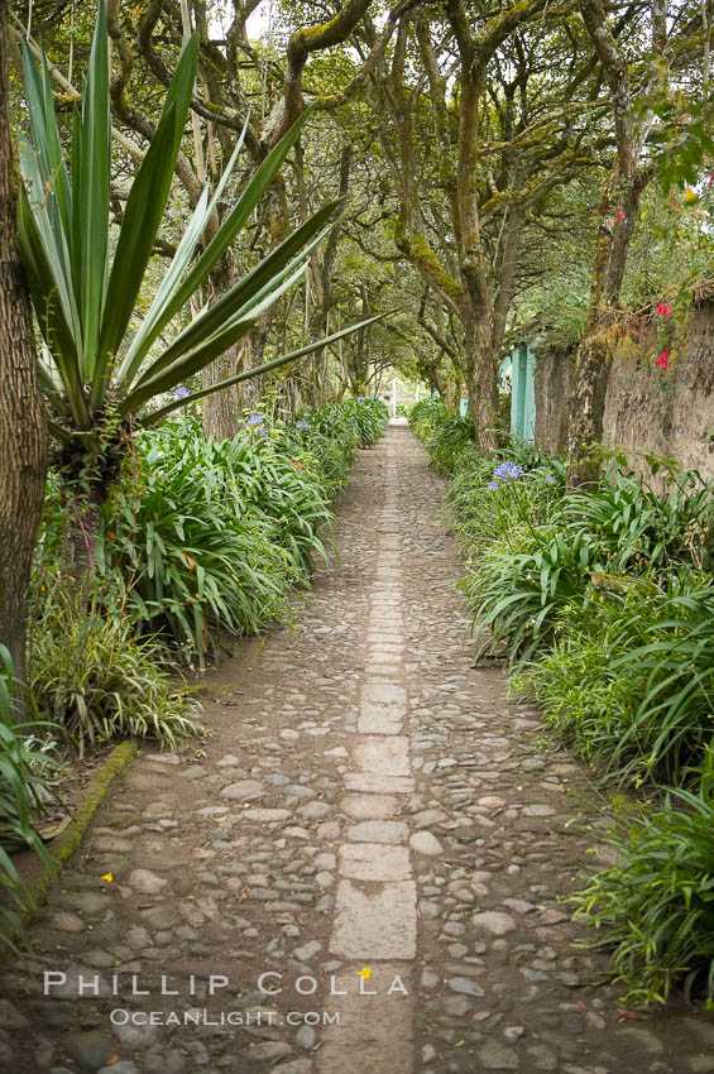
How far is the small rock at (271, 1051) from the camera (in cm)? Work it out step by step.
Edges: (247, 1050), (291, 1052)
Actual size ≈ 10.9 cm
Size in the image = √((291 − 247)² + (1052 − 1050)²) = 44 px
Focal length ≈ 870 px
Distance = focal length × actual size ÷ size in the image = 870 × 10.9 ÷ 44 = 215.5 cm
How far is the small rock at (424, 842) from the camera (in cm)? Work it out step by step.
Edges: (410, 845), (441, 845)
Actual size ≈ 11.2 cm
Size in the image = 441 − 410 = 31 px
Distance = focal length × actual size ÷ size in the image = 870 × 11.2 ÷ 31 = 314.3 cm
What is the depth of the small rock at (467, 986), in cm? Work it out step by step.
Edges: (445, 982), (484, 991)
Actual size ≈ 10.9 cm
Size in the image = √((484 − 445)² + (991 − 982)²) = 40 px
Distance = focal length × actual size ÷ size in the image = 870 × 10.9 ÷ 40 = 237.1 cm
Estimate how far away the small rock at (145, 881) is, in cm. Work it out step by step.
Edges: (128, 883), (166, 883)
Actual size ≈ 12.4 cm
Size in the image = 166 − 128 = 38 px
Distance = focal length × actual size ÷ size in the image = 870 × 12.4 ÷ 38 = 283.9 cm
